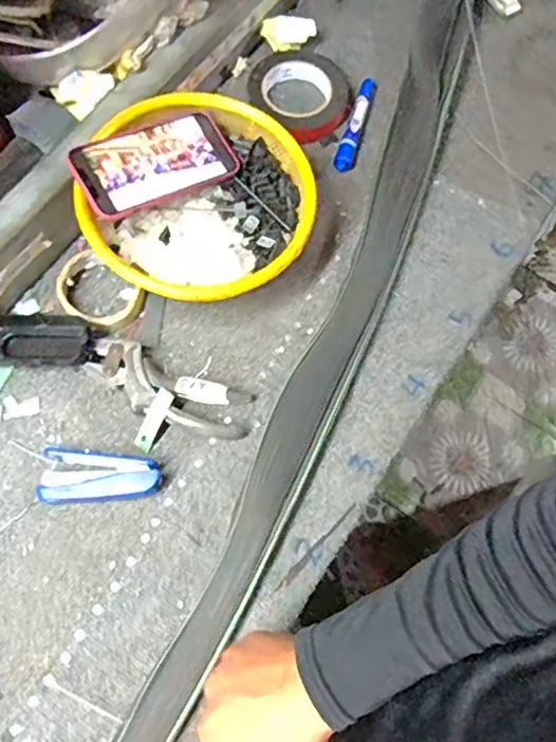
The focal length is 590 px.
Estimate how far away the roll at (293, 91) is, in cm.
71.0
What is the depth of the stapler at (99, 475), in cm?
56.4
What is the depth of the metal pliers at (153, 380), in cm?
58.8
